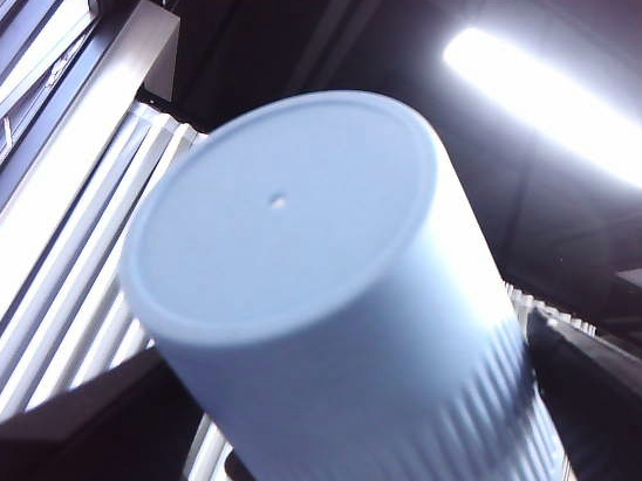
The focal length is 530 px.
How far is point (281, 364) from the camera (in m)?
0.081
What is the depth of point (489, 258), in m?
0.107
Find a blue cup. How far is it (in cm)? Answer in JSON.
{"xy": [332, 313], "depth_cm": 7.9}
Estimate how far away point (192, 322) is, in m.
0.082
